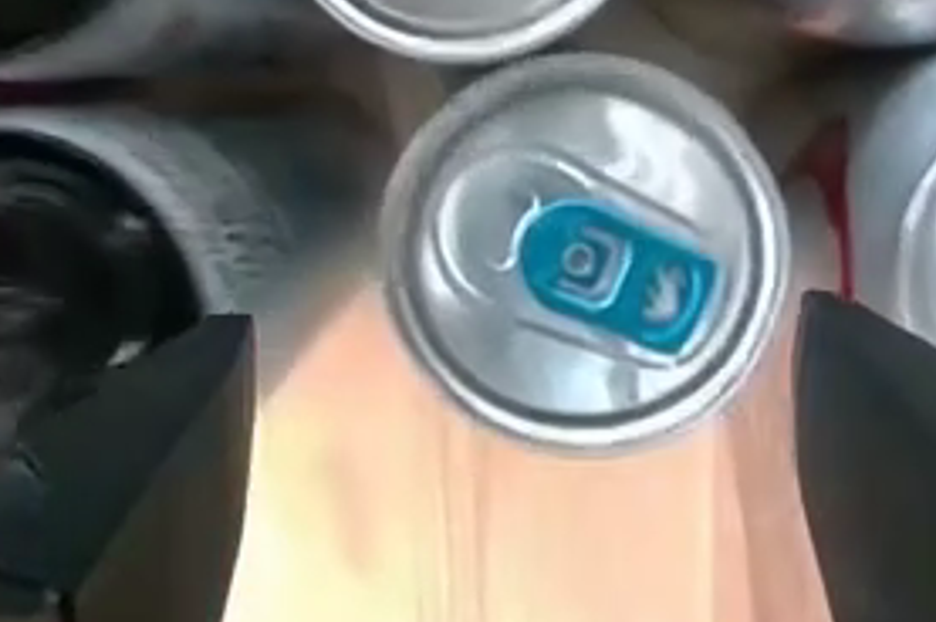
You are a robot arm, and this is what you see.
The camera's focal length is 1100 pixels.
Tell me if the lid at [582, 204] would slide into a 9 centimeters opening without touching the sides.
=> yes
